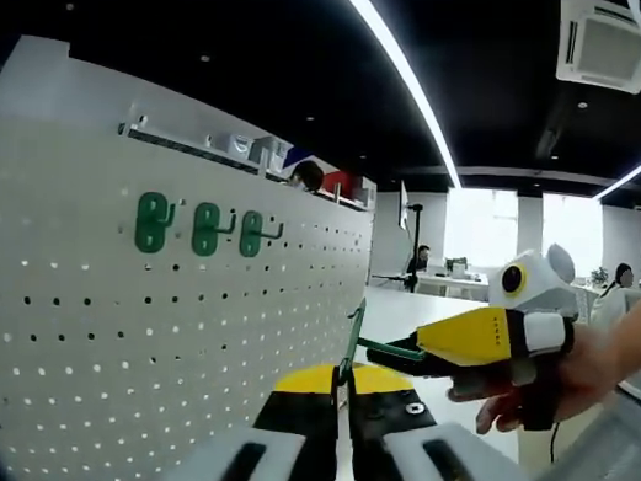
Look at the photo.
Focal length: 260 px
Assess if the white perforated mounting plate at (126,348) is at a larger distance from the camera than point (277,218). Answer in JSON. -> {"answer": false}
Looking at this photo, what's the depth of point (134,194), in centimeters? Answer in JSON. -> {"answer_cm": 15.2}
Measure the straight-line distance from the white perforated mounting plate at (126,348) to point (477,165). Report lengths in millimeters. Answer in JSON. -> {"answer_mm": 5143}
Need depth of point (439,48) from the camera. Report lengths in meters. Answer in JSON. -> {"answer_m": 1.735}
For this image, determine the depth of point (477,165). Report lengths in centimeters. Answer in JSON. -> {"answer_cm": 402.6}
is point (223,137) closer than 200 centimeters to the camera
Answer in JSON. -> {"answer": false}
